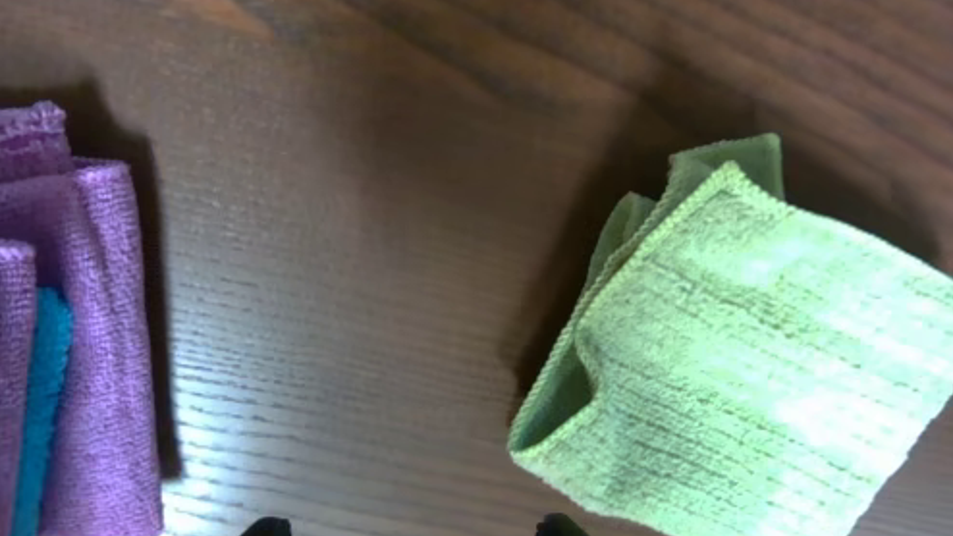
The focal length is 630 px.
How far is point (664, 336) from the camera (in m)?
0.201
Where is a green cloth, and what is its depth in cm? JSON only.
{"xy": [768, 349], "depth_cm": 19.9}
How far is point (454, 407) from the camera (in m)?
0.234
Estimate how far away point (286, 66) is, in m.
0.198
